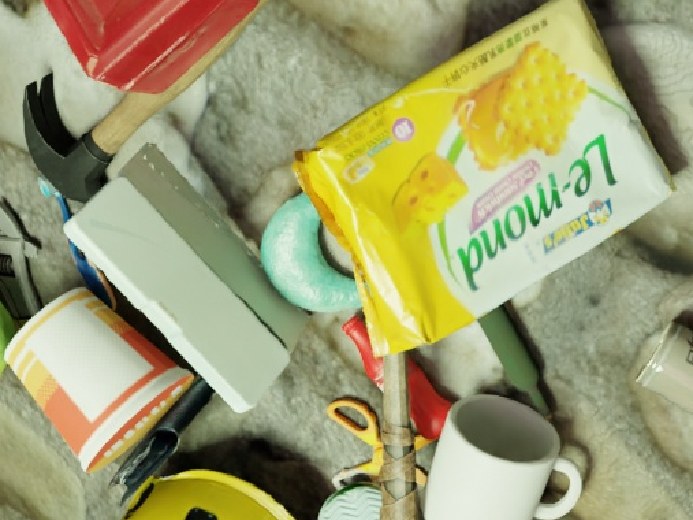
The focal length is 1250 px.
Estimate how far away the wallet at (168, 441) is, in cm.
111.8
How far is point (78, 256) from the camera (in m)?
1.093
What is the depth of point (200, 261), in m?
0.956
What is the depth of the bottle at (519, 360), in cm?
98.8
